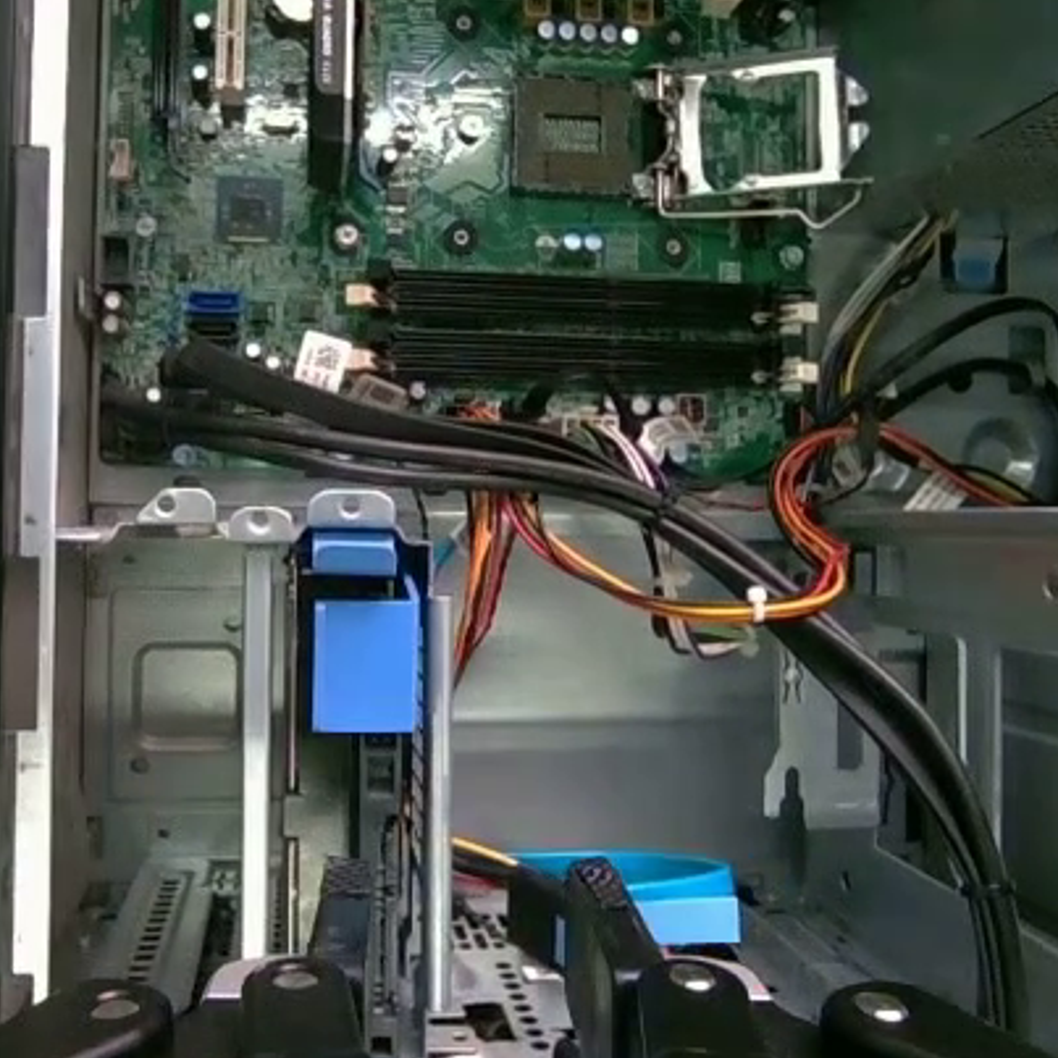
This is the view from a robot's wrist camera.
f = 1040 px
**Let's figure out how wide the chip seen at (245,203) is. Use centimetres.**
2.2 cm.

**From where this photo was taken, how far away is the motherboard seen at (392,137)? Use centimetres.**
35.0 cm.

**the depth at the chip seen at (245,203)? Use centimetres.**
34.2 cm.

